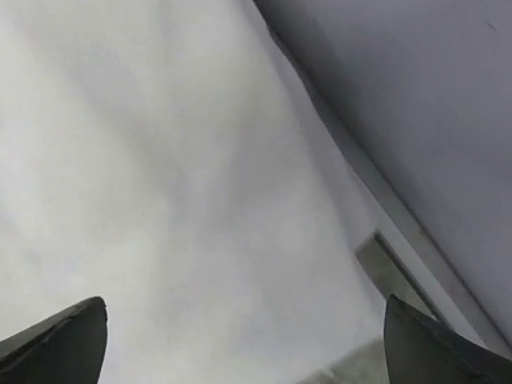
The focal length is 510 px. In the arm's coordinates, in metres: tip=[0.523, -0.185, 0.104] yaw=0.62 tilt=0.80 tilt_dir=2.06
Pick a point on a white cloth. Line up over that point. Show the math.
White cloth: pixel (75, 120)
Going straight down, the gripper lands at: (229, 280)
Error right in the picture ≈ -0.060 m
Error up in the picture ≈ 0.065 m
Picture right, in the arm's axes = (cos(yaw), sin(yaw)) = (cos(0.62), sin(0.62)) = (0.814, 0.581)
Picture up, in the arm's axes = (-sin(yaw), cos(yaw)) = (-0.581, 0.814)
Move = error right × picture right + error up × picture up = -0.060 × (0.814, 0.581) + 0.065 × (-0.581, 0.814) = (-0.087, 0.018) m
Target = tip + move = (0.523, -0.185) + (-0.087, 0.018) = (0.436, -0.167) m
Distance to move = √((-0.087)² + 0.018²) = 0.089 m
Lined up before the move (within 0.02 m)? 0.089 ≥ 0.02, so no
